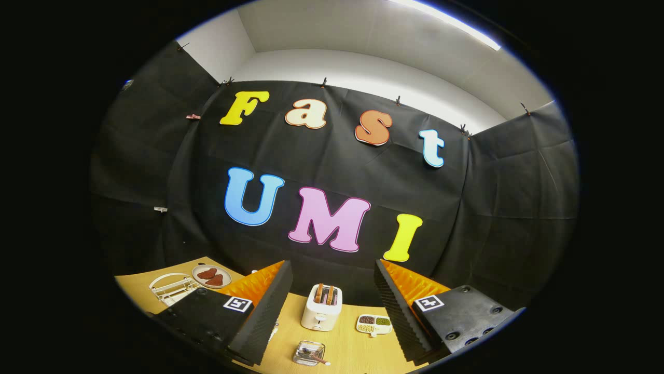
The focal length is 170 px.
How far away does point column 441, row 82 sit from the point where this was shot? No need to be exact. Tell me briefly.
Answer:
109cm from the camera.
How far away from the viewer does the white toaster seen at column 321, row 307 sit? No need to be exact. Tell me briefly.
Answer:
It's about 43cm away.
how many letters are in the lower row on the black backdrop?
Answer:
Three
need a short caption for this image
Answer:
Gripper facing a breakfast table and colourful wall letters
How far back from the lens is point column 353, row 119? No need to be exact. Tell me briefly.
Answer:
87cm, roughly.
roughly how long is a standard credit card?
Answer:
A standard credit card is about 8.6 cm long.
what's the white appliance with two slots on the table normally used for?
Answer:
It's a toaster, used for browning slices of bread.
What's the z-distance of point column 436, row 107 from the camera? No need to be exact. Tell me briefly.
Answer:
Estimated at 100cm.
